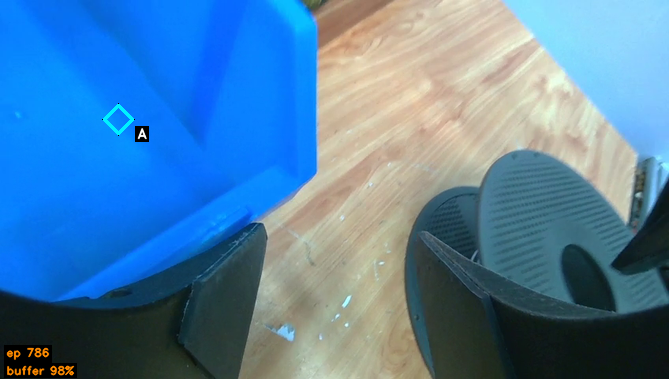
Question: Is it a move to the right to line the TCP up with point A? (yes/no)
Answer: no

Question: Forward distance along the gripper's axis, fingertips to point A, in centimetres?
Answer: 6.5cm

